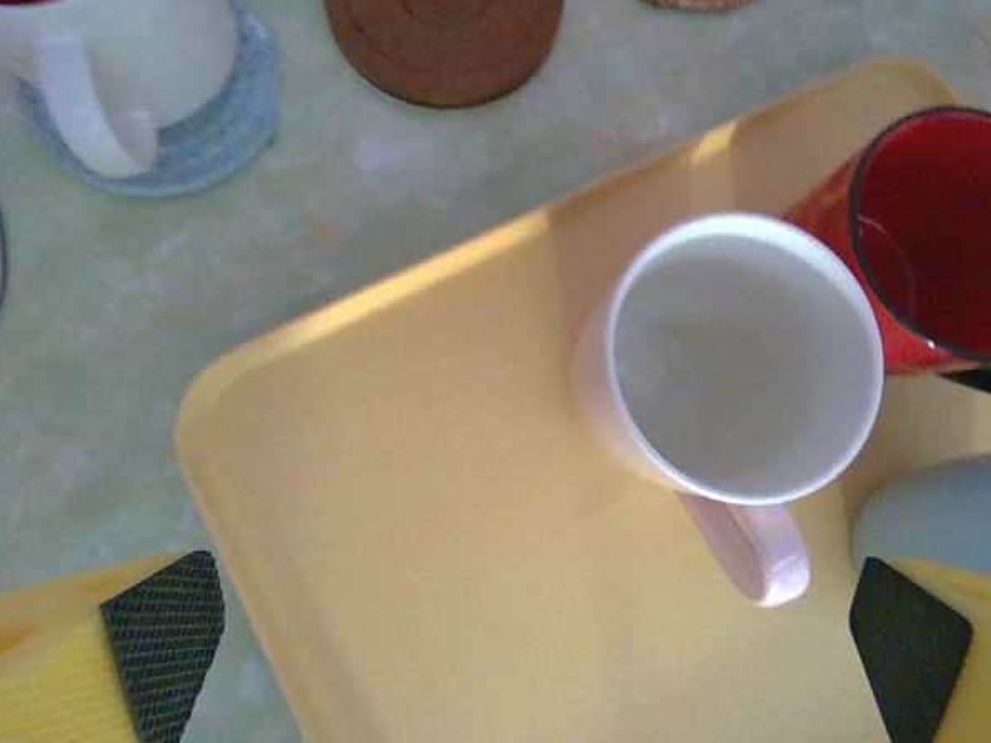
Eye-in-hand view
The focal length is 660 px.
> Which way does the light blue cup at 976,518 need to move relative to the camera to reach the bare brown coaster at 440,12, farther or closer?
farther
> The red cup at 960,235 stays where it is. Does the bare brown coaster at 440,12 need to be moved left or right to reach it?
right
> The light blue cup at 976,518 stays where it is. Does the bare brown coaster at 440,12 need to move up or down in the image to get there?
down
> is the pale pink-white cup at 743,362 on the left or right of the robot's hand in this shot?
right
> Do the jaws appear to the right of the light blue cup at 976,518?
no
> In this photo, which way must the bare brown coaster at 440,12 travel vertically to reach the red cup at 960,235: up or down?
down
